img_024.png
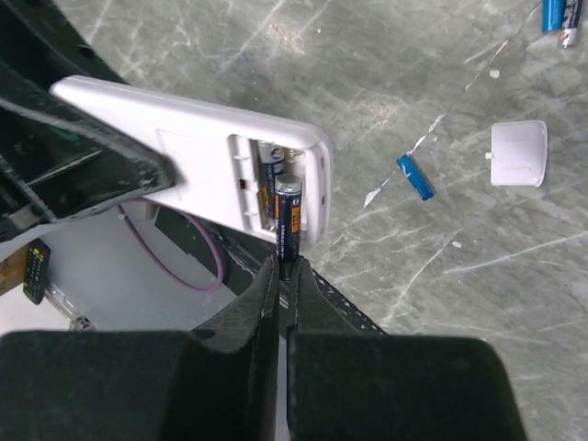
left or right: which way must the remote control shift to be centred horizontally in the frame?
right
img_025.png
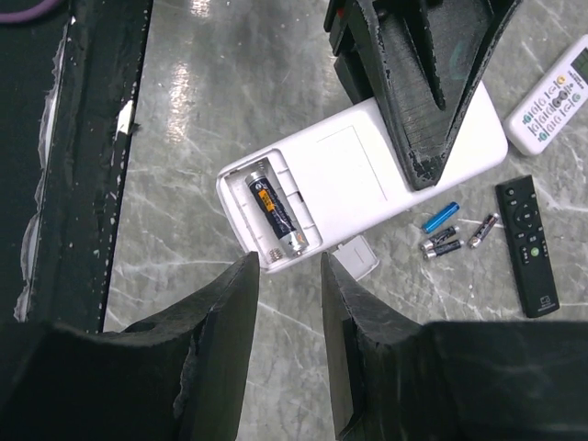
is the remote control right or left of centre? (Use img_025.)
right
